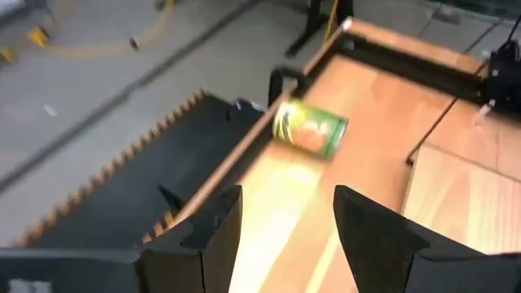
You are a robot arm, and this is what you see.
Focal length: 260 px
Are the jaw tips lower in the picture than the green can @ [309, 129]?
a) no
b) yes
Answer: b) yes
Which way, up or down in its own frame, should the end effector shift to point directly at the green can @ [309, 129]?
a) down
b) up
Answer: a) down
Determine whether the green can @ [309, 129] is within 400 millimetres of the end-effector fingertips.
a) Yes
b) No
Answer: a) Yes
